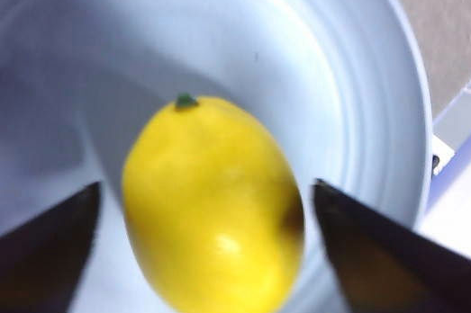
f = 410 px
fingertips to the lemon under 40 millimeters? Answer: yes
